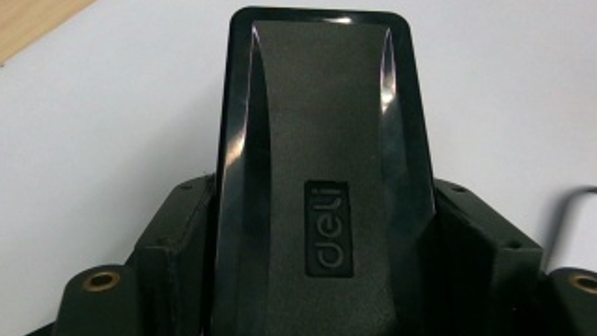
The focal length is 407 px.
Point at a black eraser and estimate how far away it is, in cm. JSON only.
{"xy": [325, 209], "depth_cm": 8.1}
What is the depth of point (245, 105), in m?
0.091
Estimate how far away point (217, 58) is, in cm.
21.2
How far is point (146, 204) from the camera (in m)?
0.168
